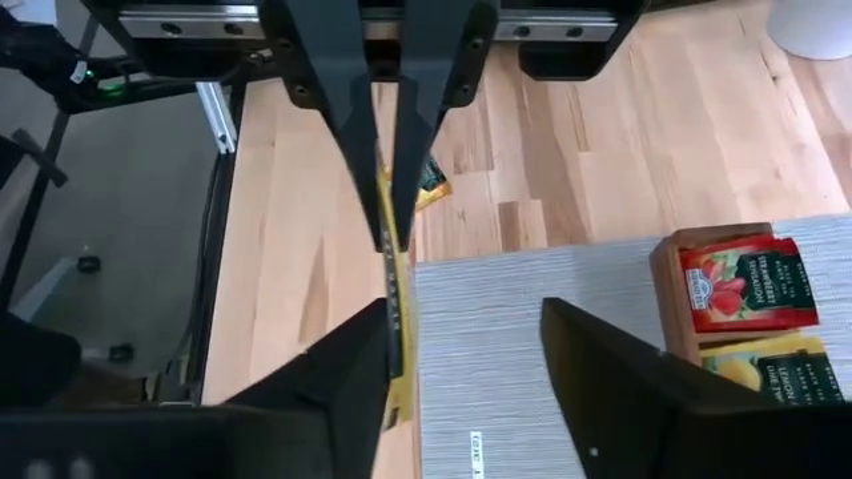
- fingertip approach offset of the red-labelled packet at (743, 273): 20cm.
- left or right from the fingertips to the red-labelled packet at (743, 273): Right.
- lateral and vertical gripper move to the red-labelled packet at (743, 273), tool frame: Right: 22cm / down: 8cm.
